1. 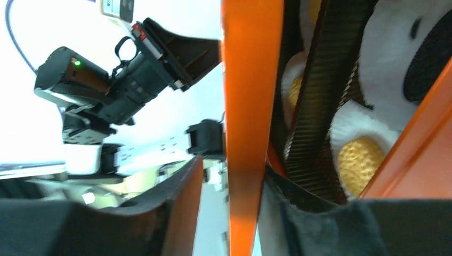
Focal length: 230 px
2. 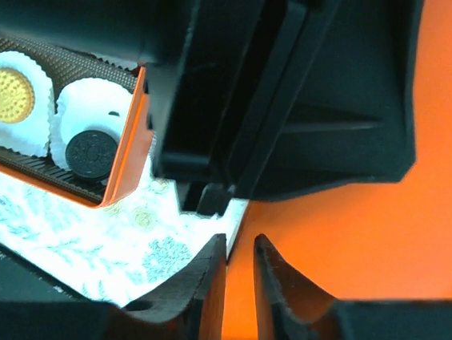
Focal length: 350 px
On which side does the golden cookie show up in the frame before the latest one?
right

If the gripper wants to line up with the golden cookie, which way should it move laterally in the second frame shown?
left

